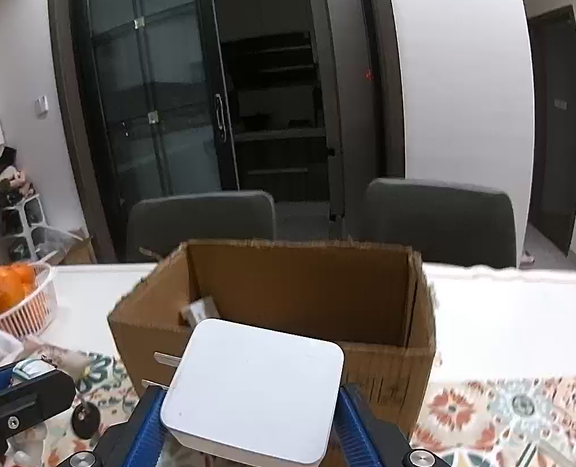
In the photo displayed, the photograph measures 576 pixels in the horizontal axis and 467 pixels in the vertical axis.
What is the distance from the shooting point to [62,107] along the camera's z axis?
4.661ft

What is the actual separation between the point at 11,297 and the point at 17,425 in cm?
46.6

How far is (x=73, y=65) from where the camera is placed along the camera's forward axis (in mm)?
1411

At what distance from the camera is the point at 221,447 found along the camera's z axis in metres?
0.083

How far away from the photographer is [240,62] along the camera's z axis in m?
3.153

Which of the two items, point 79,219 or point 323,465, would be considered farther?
point 79,219

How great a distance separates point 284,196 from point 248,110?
94.6 cm

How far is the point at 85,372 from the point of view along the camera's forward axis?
0.377 m

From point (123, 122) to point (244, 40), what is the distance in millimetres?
2054

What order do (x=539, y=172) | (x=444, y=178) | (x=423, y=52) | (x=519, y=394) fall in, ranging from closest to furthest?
1. (x=519, y=394)
2. (x=423, y=52)
3. (x=444, y=178)
4. (x=539, y=172)

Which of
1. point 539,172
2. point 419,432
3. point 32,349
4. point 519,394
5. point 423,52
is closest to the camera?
point 419,432

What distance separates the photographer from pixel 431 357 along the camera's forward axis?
0.176 meters

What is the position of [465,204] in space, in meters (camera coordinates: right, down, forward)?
(0.405, -0.082, 0.730)

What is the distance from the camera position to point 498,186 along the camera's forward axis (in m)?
1.280

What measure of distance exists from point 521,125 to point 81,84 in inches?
79.44

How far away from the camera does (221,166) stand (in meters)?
1.544

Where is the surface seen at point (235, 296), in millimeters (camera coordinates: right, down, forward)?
(-55, 66, 363)

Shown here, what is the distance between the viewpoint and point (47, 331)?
47.3 cm

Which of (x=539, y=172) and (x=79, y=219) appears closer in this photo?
(x=79, y=219)

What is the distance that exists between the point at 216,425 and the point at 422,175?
139.2 centimetres

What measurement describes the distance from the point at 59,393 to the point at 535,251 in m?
3.083

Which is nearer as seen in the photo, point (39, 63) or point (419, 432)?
point (419, 432)

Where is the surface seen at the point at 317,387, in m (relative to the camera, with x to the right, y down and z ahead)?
(0.010, 0.045, 0.096)
